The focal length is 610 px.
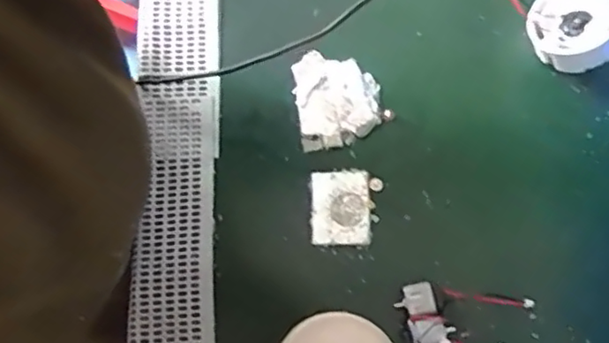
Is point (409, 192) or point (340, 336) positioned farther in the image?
point (409, 192)

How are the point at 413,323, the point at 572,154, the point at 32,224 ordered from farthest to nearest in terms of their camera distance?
the point at 572,154 > the point at 413,323 > the point at 32,224

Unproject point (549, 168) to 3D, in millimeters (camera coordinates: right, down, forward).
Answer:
(156, -2, 389)

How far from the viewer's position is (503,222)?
1.242 ft

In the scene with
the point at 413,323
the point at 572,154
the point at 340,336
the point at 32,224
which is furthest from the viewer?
the point at 572,154

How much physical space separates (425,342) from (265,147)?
0.16m

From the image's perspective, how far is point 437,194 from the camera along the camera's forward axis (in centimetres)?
38.5

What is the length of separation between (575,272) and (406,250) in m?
0.10

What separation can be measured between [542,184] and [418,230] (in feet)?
0.28

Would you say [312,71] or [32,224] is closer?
[32,224]

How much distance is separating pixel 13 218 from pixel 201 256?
15.8cm

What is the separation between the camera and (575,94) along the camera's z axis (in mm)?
400

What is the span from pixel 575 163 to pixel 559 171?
0.039 feet

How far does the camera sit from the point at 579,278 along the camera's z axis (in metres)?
0.37

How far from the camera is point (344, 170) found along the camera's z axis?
0.39 m

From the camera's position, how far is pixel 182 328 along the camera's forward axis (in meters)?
0.37

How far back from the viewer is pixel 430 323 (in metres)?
0.35

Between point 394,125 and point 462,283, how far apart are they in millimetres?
109

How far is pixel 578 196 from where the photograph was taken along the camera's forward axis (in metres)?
0.38

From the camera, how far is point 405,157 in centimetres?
39.4

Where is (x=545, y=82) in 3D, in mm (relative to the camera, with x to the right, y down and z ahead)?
(161, -59, 405)

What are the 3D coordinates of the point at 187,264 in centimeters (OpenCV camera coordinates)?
(-7.3, 5.8, 38.0)

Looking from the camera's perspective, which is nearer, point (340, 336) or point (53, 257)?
point (53, 257)
